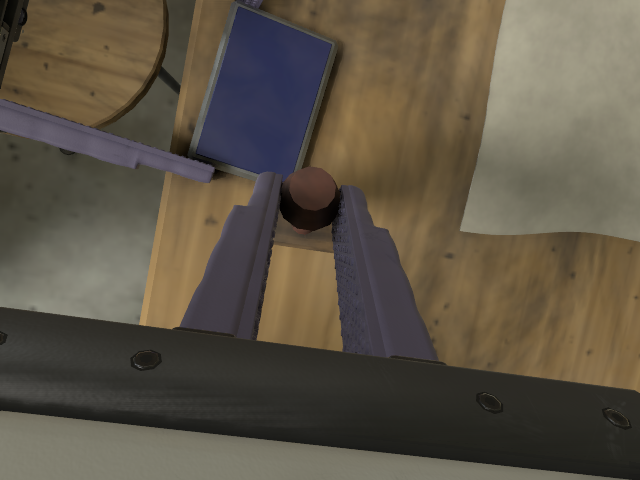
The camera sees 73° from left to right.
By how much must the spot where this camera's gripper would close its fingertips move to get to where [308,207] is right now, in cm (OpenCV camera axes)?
(0.1, 0.4, -2.6)

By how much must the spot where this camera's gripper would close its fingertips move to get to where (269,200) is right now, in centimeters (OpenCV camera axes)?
(-1.4, 0.3, -3.8)

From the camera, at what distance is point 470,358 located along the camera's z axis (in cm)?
36.0

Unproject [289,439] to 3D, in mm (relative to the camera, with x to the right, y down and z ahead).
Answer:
(-4, 29, 63)

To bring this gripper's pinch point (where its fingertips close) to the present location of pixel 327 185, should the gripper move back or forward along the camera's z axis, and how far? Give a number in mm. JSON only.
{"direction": "back", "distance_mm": 23}

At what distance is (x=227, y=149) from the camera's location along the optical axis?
28.9cm

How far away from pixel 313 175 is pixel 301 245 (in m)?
0.061

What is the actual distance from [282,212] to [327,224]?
0.021 meters

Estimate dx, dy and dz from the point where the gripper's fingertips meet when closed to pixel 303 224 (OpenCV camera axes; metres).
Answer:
(-0.002, 0.011, -0.016)

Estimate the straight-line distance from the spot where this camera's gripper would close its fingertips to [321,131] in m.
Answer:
0.123

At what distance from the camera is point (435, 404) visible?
0.238 ft

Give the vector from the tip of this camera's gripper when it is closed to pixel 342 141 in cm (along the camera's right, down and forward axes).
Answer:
(2.2, -5.5, 11.1)

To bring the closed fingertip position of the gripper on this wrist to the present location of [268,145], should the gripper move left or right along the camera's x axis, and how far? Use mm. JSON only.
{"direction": "left", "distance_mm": 29}

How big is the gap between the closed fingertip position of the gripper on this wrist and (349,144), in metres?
0.127

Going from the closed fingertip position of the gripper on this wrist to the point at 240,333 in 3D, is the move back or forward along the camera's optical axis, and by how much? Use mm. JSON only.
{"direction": "back", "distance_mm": 111}

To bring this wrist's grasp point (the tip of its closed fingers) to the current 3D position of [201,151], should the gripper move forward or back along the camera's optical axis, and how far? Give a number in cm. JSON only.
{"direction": "forward", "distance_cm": 7.8}

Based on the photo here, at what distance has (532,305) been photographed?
366 millimetres

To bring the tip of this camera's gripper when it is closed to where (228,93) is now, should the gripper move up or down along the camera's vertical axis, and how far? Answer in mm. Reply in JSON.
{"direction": "up", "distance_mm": 79}

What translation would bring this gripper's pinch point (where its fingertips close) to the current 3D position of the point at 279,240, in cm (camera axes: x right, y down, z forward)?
(-1.6, 1.8, 2.7)
